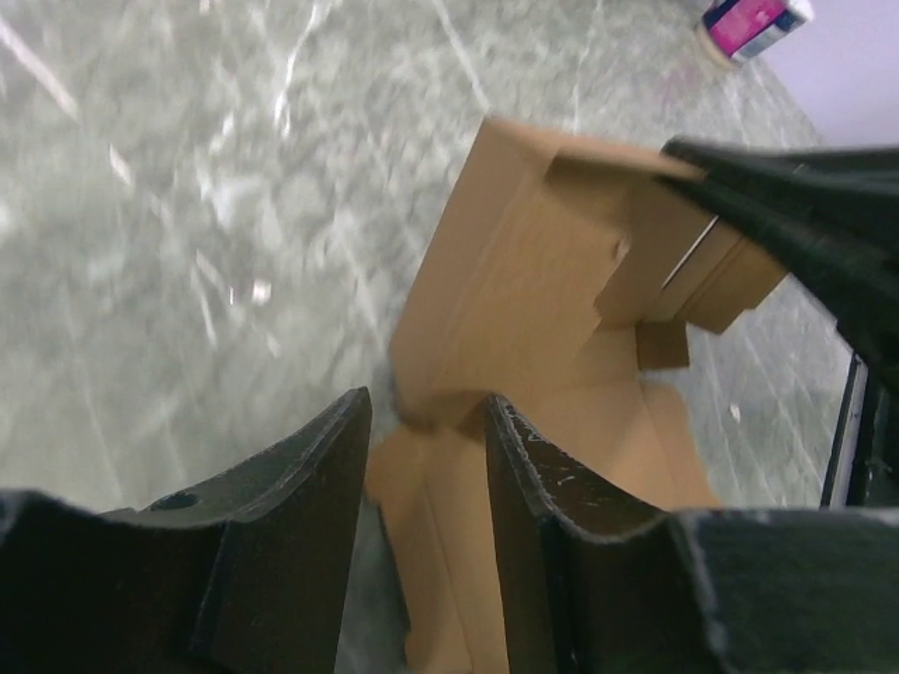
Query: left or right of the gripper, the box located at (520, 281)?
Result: right
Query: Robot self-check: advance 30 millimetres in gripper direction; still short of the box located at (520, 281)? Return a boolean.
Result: false
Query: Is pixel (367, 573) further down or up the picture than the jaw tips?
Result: down
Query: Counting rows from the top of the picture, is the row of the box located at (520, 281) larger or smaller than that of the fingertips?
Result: smaller
